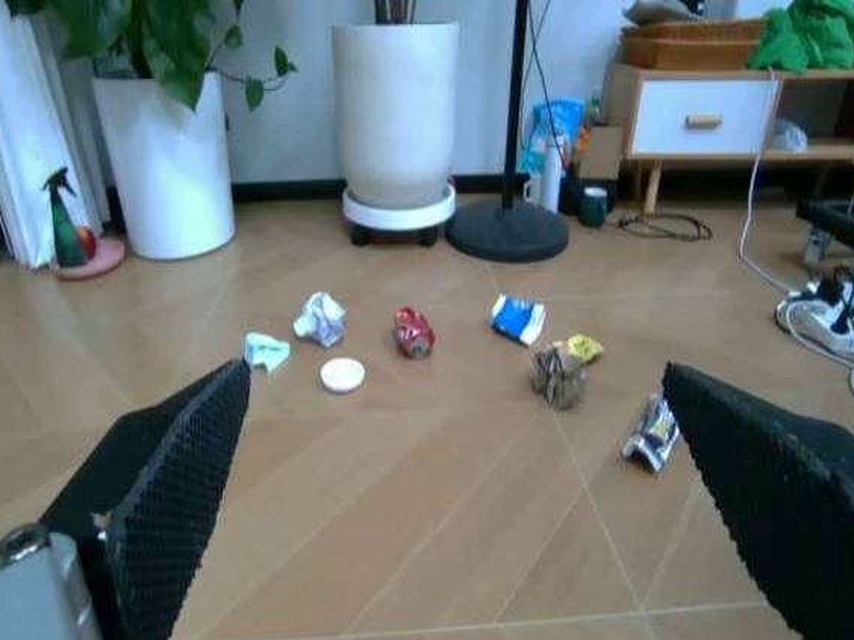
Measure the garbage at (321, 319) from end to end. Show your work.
Physical size ~ 10.7 cm
Endpoints: (303, 309), (344, 333)
Apparent size = sqrt((344 - 303)**2 + (333 - 309)**2) = 48 px
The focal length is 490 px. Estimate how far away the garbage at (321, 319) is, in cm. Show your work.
Depth = focal length * physical size / apparent size = 490 * 10.7 / 48 = 109.2 cm
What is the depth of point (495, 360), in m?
1.109
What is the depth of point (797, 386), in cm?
102.9
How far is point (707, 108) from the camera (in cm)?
166.4
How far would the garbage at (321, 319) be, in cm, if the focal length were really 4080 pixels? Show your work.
Depth = focal length * physical size / apparent size = 4080 * 10.7 / 48 = 909.5 cm
